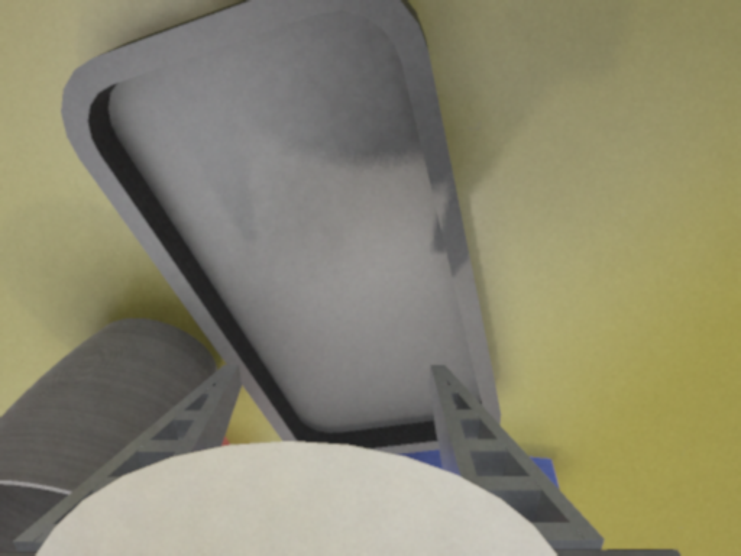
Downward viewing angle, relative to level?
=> 52°
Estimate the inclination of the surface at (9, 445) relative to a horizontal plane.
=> 88°
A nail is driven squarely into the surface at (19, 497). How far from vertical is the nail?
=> 88°
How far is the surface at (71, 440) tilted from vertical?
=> 2°
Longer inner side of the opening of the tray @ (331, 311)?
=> 6.1 inches
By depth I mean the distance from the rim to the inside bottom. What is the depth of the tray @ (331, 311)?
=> 0.4 inches
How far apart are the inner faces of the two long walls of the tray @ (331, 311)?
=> 3.1 inches
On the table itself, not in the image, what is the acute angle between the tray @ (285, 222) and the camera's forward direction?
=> 20°
